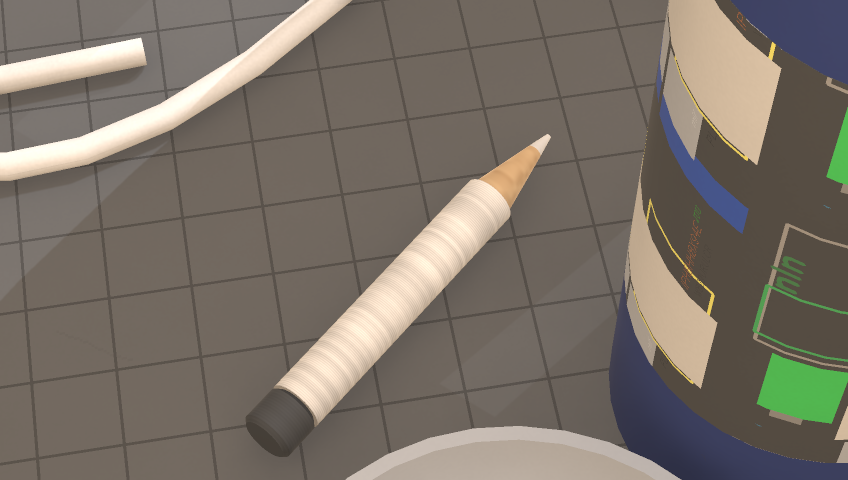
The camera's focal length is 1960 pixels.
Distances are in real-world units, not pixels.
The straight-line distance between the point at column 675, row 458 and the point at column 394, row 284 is 3 inches.
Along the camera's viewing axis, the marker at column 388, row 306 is 16 inches out.
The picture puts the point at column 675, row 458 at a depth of 15 inches.
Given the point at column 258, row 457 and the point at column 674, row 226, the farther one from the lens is the point at column 258, row 457.
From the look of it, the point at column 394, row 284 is 16 inches from the camera.
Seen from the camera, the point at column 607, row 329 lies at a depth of 17 inches.
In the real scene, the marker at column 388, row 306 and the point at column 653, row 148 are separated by 4 inches, point to point.
